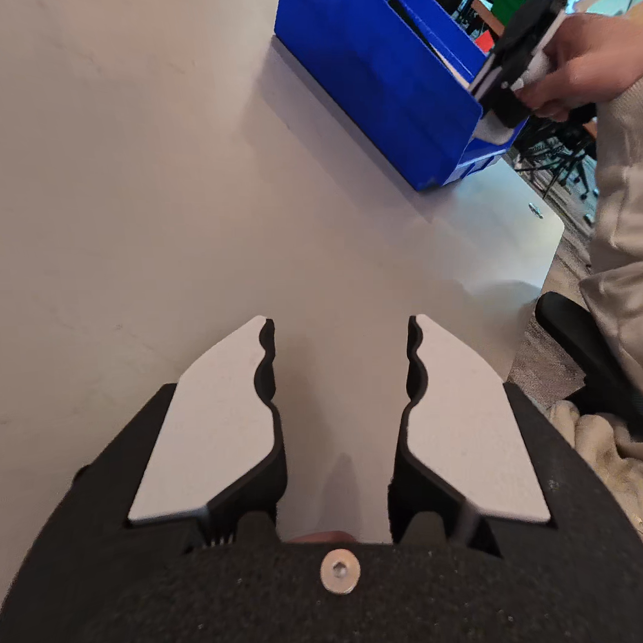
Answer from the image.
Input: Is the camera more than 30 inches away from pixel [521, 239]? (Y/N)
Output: N
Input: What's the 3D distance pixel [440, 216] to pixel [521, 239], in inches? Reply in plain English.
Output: Pixel [440, 216] and pixel [521, 239] are 6.8 inches apart.
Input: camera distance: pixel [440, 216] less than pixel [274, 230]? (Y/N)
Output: N
